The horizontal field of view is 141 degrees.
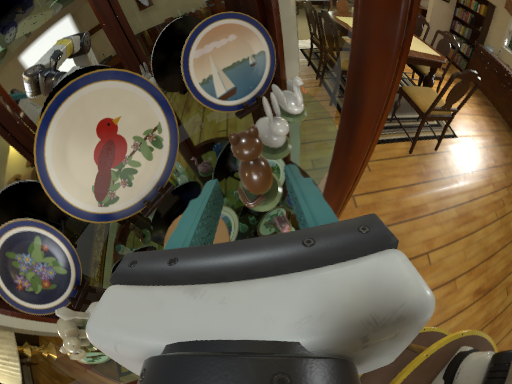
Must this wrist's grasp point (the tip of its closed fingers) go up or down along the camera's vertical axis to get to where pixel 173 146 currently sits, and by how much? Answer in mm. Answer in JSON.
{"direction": "up", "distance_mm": 57}

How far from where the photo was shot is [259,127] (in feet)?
0.863

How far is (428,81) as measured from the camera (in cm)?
142.9

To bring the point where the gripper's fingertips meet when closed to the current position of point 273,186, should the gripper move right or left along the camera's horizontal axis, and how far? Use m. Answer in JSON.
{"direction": "right", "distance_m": 0.024}

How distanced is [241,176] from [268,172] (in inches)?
1.10

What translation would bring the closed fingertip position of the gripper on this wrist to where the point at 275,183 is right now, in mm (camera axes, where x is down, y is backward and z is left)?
(-3, -62, -26)

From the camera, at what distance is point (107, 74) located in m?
0.164

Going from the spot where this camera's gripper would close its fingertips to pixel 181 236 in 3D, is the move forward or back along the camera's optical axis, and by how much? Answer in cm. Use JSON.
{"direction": "back", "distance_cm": 8.0}

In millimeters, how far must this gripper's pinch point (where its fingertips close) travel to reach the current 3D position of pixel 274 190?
63

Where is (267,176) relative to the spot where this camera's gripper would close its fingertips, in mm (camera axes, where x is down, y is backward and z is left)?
(-9, -22, -14)

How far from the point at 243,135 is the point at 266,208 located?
9.1 centimetres

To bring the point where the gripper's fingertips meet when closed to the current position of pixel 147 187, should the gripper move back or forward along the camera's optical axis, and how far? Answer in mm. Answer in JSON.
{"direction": "forward", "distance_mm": 81}

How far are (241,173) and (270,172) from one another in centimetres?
3.0

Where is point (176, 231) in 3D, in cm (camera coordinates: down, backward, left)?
(2.3, -11.2, 4.6)

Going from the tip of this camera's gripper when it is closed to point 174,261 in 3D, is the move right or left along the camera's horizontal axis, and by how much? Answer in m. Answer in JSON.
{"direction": "left", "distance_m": 0.028}

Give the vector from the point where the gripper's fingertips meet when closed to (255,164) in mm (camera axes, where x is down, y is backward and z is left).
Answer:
(-20, -12, -2)

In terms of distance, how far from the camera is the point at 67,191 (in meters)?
0.181

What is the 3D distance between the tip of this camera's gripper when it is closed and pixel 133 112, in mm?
179

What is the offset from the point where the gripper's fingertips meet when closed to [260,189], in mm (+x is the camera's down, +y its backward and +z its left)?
(4, -29, -7)

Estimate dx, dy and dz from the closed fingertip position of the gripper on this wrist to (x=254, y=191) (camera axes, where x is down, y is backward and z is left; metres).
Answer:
(0.006, -0.033, -0.001)
